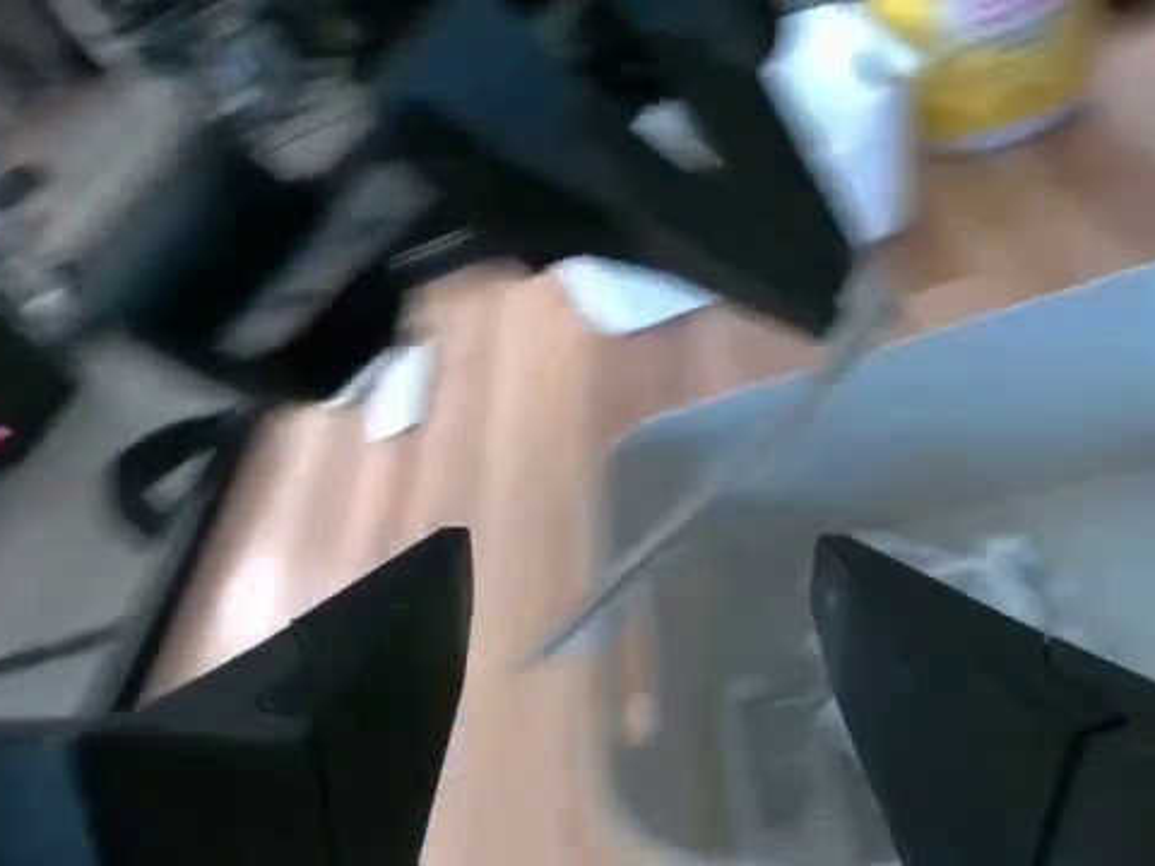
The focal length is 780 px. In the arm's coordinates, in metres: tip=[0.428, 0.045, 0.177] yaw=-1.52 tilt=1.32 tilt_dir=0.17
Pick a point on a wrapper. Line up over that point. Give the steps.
Wrapper: at (658, 535)
Spot straight below the gripper: below the image
Gap right in the image ≈ -0.030 m
Gap up in the image ≈ 0.120 m
Image right, in the arm's axes = (cos(yaw), sin(yaw)) = (cos(-1.52), sin(-1.52)) = (0.051, -0.999)
Image up, in the arm's axes = (-sin(yaw), cos(yaw)) = (0.999, 0.051)
Move = gap right · image right + gap up · image up = -0.030 · (0.051, -0.999) + 0.120 · (0.999, 0.051) = (0.118, 0.036) m
Goal = tip + move = (0.428, 0.045) + (0.118, 0.036) = (0.546, 0.081) m
Distance to move = √(0.118² + 0.036²) = 0.123 m
Lined up before moving (within 0.02 m)? 0.123 ≥ 0.02, so no
